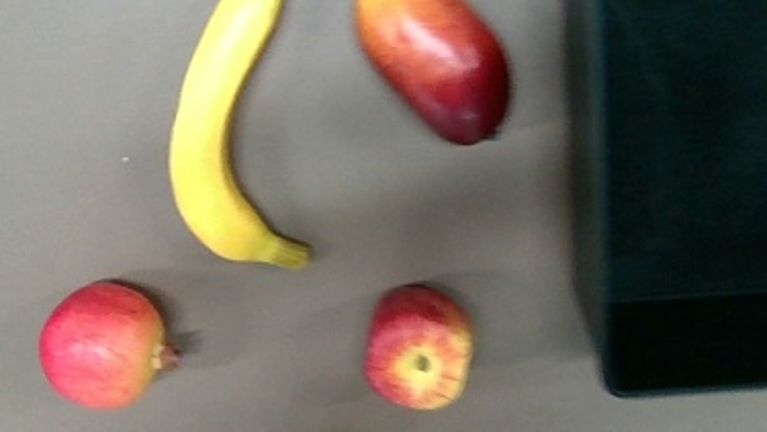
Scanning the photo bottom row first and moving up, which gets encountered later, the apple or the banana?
the banana
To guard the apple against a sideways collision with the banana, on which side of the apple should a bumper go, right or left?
left
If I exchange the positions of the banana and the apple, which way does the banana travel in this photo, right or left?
right
